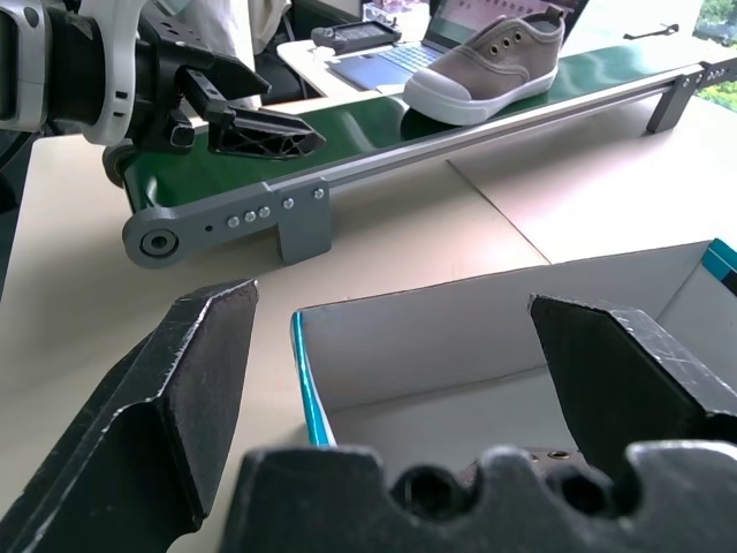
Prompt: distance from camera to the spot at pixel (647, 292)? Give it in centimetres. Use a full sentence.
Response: From where the picture was taken, the spot at pixel (647, 292) is about 24.9 centimetres away.

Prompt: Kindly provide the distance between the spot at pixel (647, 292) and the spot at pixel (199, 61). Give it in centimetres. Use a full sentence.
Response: Between the spot at pixel (647, 292) and the spot at pixel (199, 61), the distance is 27.9 centimetres.

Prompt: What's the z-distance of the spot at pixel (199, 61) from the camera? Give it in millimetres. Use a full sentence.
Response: The camera is separated from the spot at pixel (199, 61) by 251 millimetres.

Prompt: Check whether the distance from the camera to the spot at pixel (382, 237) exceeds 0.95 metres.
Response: Nope

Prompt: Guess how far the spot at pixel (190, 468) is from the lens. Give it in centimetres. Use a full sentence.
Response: Looking through the camera, the spot at pixel (190, 468) is about 6.2 centimetres away.

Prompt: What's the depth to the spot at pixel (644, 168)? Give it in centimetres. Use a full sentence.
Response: The camera is separated from the spot at pixel (644, 168) by 47.7 centimetres.

